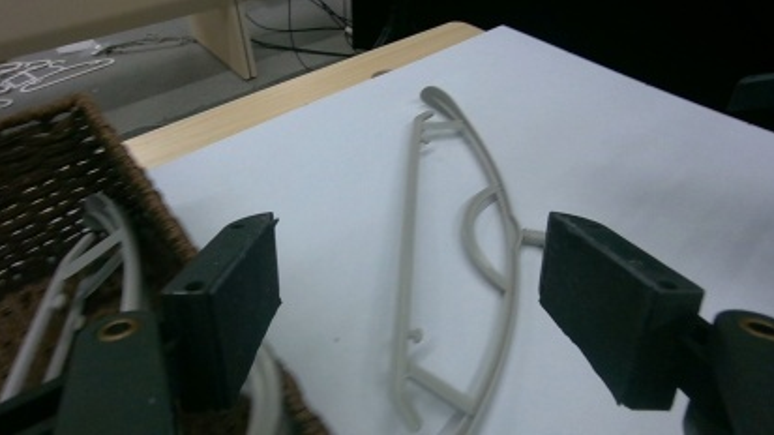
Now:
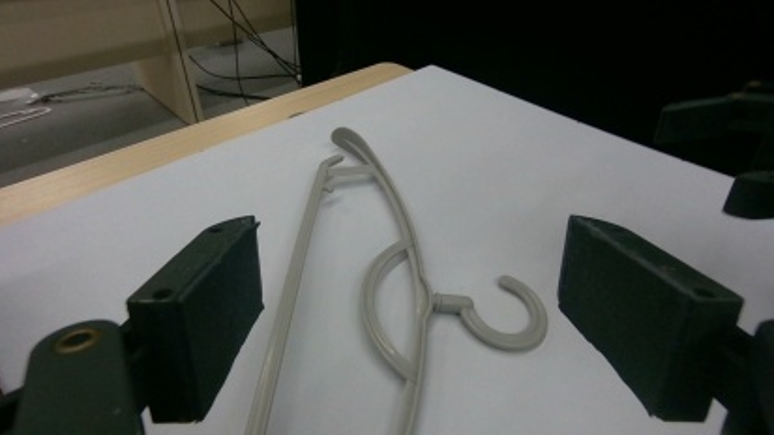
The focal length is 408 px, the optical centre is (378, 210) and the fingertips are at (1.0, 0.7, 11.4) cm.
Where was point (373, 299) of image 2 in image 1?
[471, 231]
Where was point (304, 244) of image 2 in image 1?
[413, 186]
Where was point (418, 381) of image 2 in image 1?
[514, 294]
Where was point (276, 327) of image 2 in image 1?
[402, 249]
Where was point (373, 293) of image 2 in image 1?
[471, 227]
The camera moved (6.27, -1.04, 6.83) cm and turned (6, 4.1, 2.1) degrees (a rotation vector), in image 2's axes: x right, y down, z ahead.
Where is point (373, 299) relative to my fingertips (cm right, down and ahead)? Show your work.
In image 1: (471, 231)
Lens distortion: small
With the camera's turn undone = (471, 231) rotated by (-6, -4.1, -2.1) degrees = (443, 271)
Disparity in x = 443 − 373 = 70 px
Pixels from centre = 443 − 378 = 65 px
Depth = (focal length × move right − pixels from centre × move ahead) ÷ disparity = (408 × 6.27 − 65 × 6.83) ÷ 70 = (2558.16 − 443.95) ÷ 70 = 2114.21 ÷ 70 = 30.2 cm
Right of the camera = (x − centre x) × depth ÷ focal length = (373 − 378) × 30.2 ÷ 408 = -0.4 cm
Down from the camera = (y − centre y) × depth ÷ focal length = (299 − 210) × 30.2 ÷ 408 = 6.6 cm
From the fingertips = (right, down, depth) − fingertips = (-0.4, 6.6, 30.2) − (1.0, 0.7, 11.4) = (-1.4, 5.9, 18.8) cm
Would closing now pinch that exact spot? no
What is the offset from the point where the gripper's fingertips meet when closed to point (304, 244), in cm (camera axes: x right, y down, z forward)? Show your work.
In image 1: (413, 186)
Lens distortion: small
With the camera's turn undone = (413, 186) rotated by (-6, -4.1, -2.1) degrees = (384, 228)
Disparity in x = 384 − 304 = 80 px
Pixels from centre = 384 − 378 = 6 px
Depth = (focal length × move right − pixels from centre × move ahead) ÷ disparity = (408 × 6.27 − 6 × 6.83) ÷ 80 = (2558.16 − 40.98) ÷ 80 = 2517.18 ÷ 80 = 31.5 cm
Right of the camera = (x − centre x) × depth ÷ focal length = (304 − 378) × 31.5 ÷ 408 = -5.7 cm
Down from the camera = (y − centre y) × depth ÷ focal length = (244 − 210) × 31.5 ÷ 408 = 2.6 cm
From the fingertips = (right, down, depth) − fingertips = (-5.7, 2.6, 31.5) − (1.0, 0.7, 11.4) = (-6.7, 1.9, 20.1) cm
Would closing now pinch that exact spot? no
